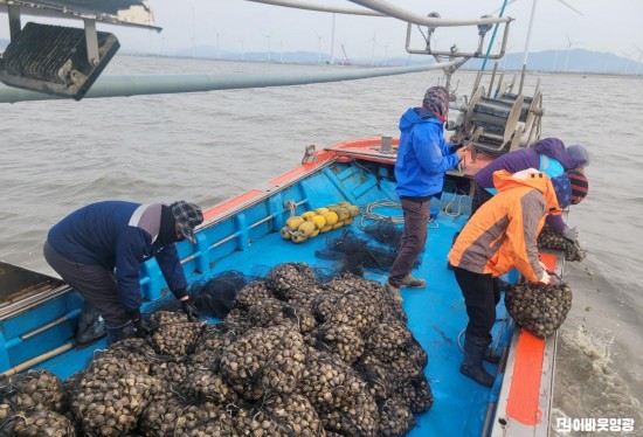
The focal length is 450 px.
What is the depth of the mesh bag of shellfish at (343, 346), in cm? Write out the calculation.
Endpoints: (317, 328), (363, 354)
Real size ≈ 34.7 cm
Size in pixels = √((363 − 317)² + (354 − 328)²) = 53 px
Depth = focal length × real size ÷ size in pixels = 450 × 34.7 ÷ 53 = 294.6 cm
